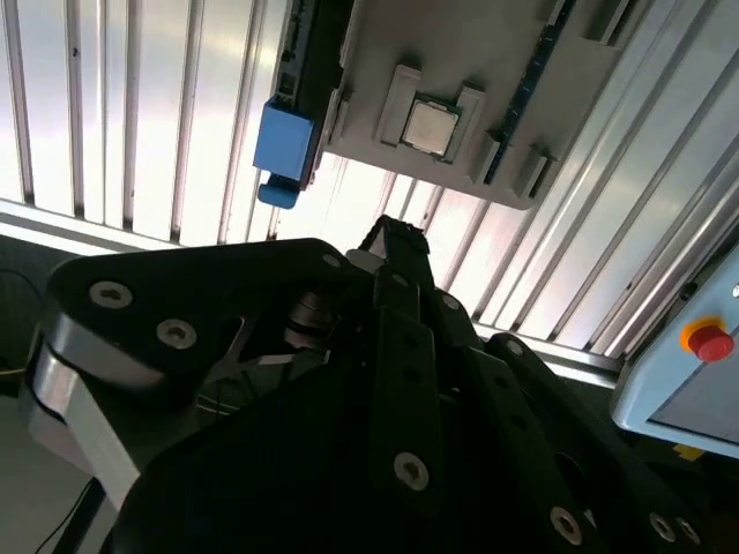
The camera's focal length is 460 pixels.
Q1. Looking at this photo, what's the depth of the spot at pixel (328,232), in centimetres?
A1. 38.8

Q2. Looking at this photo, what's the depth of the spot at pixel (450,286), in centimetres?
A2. 41.4

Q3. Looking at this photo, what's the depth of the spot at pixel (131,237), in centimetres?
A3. 39.2

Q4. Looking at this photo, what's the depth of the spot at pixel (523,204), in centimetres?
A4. 36.1

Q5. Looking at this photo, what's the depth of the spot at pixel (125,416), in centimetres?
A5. 7.0

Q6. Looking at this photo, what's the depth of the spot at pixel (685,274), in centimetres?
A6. 40.1

